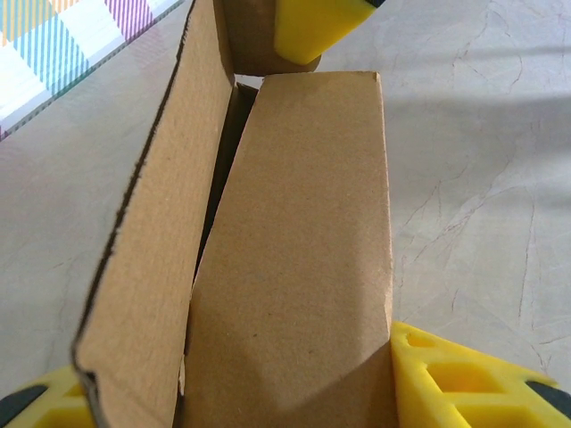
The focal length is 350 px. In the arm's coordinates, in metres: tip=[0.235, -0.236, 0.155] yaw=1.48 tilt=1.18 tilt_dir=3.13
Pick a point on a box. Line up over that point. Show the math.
Box: pixel (278, 341)
Spot straight below the gripper: (283, 347)
Error right in the image ≈ 0.003 m
Error up in the image ≈ -0.006 m
Image right, in the arm's axes = (cos(yaw), sin(yaw)) = (cos(1.48), sin(1.48)) = (0.091, 0.996)
Image up, in the arm's axes = (-sin(yaw), cos(yaw)) = (-0.996, 0.091)
Move = error right × image right + error up × image up = 0.003 × (0.091, 0.996) + (-0.006) × (-0.996, 0.091) = (0.006, 0.002) m
Goal = tip + move = (0.235, -0.236) + (0.006, 0.002) = (0.241, -0.234) m
Distance to move = √(0.006² + 0.002²) = 0.006 m
Lined up already (within 0.02 m)? 0.006 < 0.02, so yes
